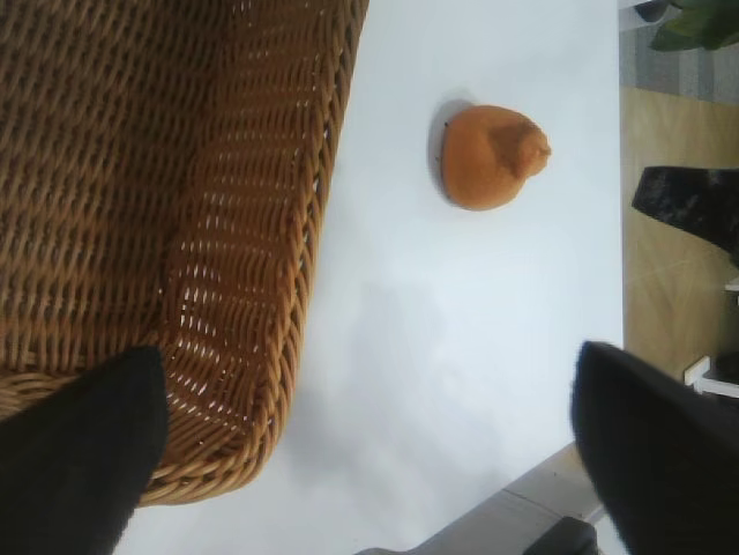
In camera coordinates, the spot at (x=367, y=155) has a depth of 40.3 centimetres.
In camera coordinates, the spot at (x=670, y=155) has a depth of 256.7 centimetres.
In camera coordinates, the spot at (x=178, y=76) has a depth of 29.3 centimetres.
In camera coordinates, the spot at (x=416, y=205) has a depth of 43.8 centimetres.
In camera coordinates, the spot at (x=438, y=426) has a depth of 46.7 centimetres.
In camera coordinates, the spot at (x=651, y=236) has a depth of 229.6 centimetres.
